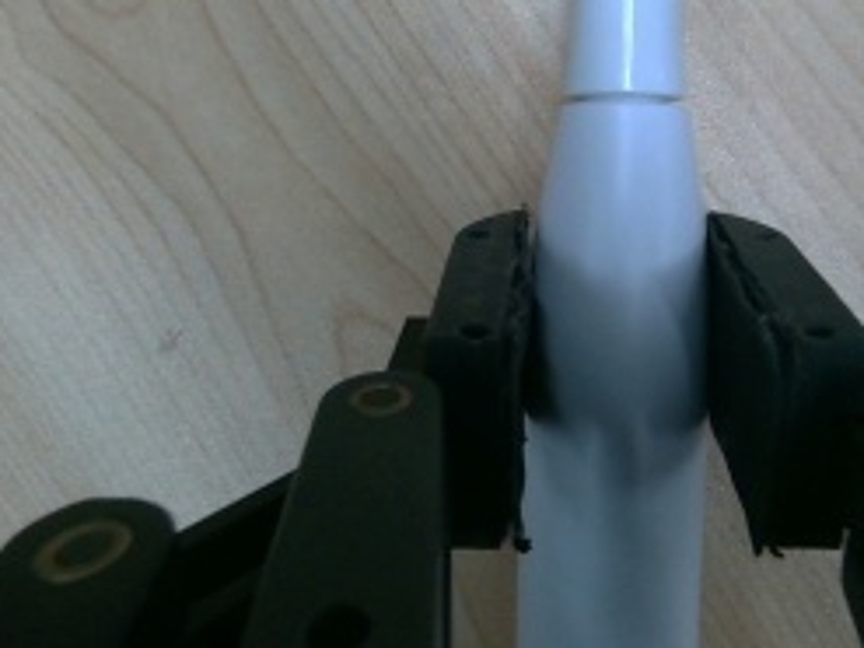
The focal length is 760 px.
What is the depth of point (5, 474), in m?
0.117
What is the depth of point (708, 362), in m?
0.093
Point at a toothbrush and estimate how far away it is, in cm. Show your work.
Position in the image: (592, 285)
Edge pixels: (540, 225), (701, 231)
Size in the image = sqrt((701 - 540)**2 + (231 - 225)**2) = 161 px
Real size ~ 1.9 cm
Depth = focal length * real size / size in the image = 760 * 1.9 / 161 = 9.0 cm
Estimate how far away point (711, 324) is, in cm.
9.3
